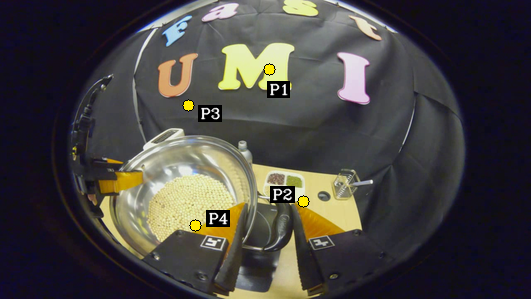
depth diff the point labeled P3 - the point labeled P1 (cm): 13.6
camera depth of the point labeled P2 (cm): 43.5
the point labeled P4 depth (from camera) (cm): 15.3
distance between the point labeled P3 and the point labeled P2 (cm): 79.5
